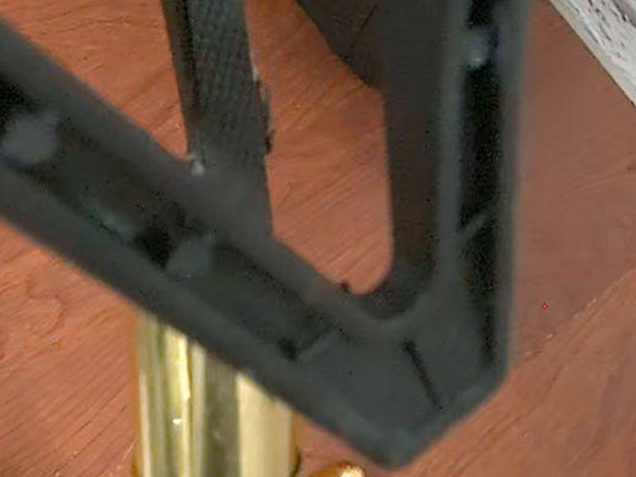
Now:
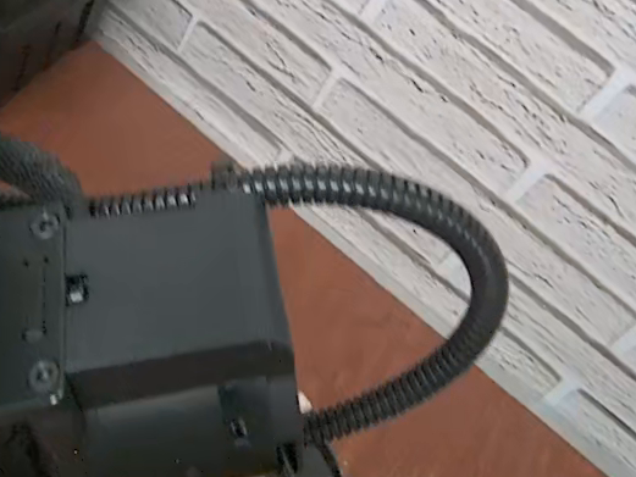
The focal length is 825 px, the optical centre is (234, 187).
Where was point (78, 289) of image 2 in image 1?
moved
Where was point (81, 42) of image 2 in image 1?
out of view
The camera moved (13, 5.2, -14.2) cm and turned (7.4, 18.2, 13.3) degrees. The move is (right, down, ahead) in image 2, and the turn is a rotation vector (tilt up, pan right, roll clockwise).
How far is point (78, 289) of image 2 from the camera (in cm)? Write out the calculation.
Match in image 1: it moved, so can't triangulate
Depth by eye ~ 17.4 cm
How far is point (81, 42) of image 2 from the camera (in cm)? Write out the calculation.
Match in image 1: out of view, so can't triangulate
Depth by eye ~ 74.7 cm
